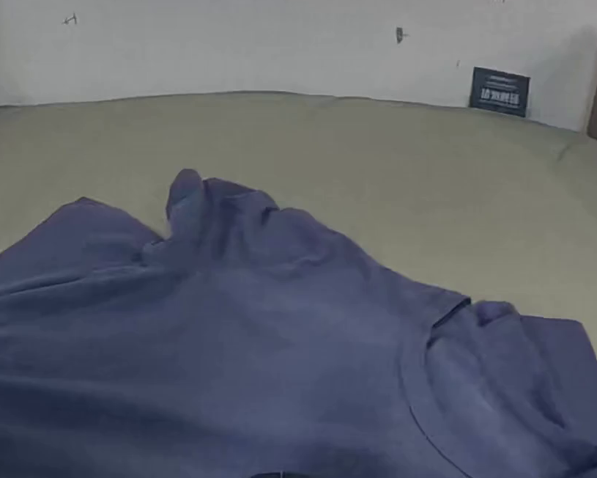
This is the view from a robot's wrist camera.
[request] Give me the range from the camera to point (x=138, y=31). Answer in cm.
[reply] 110.2
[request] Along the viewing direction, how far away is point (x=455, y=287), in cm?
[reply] 38.9
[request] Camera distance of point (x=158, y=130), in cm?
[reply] 80.0
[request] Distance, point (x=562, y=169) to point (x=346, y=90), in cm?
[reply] 65.5
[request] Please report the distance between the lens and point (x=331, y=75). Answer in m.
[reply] 1.138
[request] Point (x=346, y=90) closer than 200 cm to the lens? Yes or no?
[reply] yes
